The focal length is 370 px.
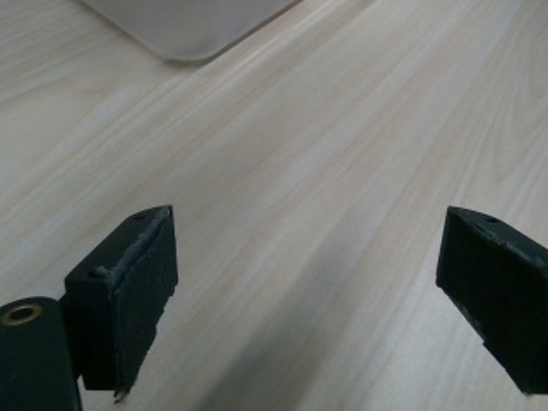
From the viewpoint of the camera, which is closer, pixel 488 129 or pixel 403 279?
pixel 403 279

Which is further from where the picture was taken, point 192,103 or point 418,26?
point 418,26

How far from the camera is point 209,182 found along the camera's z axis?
0.156 metres

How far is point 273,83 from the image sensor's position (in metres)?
0.191

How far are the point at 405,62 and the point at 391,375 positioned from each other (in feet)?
0.574

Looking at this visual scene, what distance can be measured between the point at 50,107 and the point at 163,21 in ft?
0.251

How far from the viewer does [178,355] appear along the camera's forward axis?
0.399 ft

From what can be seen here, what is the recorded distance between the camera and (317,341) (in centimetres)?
13.2

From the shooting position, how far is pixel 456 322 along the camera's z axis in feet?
0.476

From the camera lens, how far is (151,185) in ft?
0.492

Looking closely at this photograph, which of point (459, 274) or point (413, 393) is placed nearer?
point (459, 274)

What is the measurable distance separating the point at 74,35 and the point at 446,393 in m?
0.225

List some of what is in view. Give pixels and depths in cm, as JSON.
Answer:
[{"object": "bin", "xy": [189, 26], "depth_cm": 19.7}]

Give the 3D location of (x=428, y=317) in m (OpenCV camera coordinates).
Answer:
(0.060, 0.044, 0.144)

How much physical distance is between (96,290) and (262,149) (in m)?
0.118

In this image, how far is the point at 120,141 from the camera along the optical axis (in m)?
0.157

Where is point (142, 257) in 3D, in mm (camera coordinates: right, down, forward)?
(-25, 10, 72)

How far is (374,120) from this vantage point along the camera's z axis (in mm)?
192
